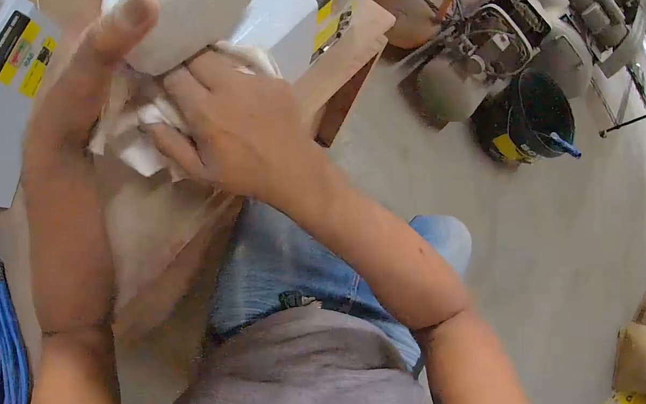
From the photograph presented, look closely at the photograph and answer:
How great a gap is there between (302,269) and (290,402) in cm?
25.8

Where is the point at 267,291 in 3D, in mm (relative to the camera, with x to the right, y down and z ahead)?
(-83, 135, 484)

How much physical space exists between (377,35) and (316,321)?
395mm

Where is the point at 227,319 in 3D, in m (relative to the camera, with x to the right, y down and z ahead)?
(-0.142, 0.178, 0.463)

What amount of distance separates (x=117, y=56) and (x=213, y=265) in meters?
0.41

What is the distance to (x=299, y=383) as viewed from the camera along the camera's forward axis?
0.965ft

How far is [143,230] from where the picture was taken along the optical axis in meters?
0.34

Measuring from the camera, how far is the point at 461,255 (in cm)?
61.6

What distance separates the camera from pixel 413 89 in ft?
3.45

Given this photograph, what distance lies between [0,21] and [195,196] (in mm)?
345

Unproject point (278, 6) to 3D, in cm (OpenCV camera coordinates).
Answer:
(-3.0, -16.7, 24.5)

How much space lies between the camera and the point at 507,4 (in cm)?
70.2

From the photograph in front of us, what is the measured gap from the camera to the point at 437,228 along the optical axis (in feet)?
2.09

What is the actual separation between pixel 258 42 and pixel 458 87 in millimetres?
888

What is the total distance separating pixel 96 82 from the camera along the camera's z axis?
0.435ft

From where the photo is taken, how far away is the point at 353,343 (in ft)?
1.19

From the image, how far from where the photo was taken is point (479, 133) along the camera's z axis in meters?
1.03
